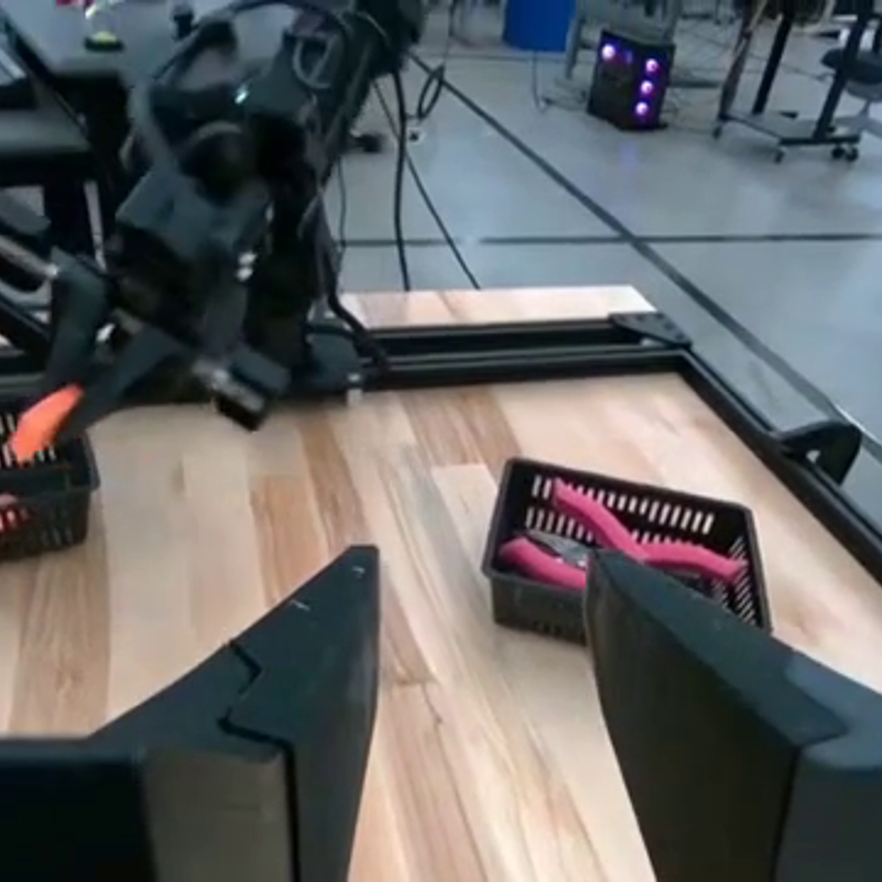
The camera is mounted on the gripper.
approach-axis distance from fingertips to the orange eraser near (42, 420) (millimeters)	275
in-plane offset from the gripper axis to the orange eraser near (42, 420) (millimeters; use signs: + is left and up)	193, -70
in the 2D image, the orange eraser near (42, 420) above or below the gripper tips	above
